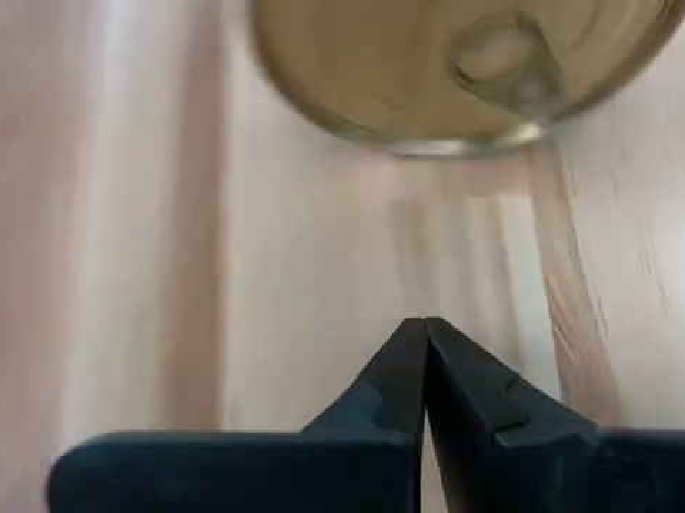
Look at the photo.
(1) What's the camera depth reading for the point at (66, 378)? No need to be exact. Reply in plain English.
Solution: 0.13 metres or so.
(2) How far is the point at (570, 57) from the point at (321, 365)? No need to be exact. Reply in plain English.
Solution: Roughly 0.11 metres.
(3) Is the point at (518, 408) set back farther from the camera than the point at (570, 123)? (Y/N)
Solution: N
(4) Along the viewing direction, how far away is the point at (321, 365)? No need to be exact. Reply in plain English.
Solution: Looks like 0.12 metres.
(5) hey which is further back, the point at (570, 57) or the point at (681, 394)
Reply in plain English.
Solution: Probably the point at (570, 57).
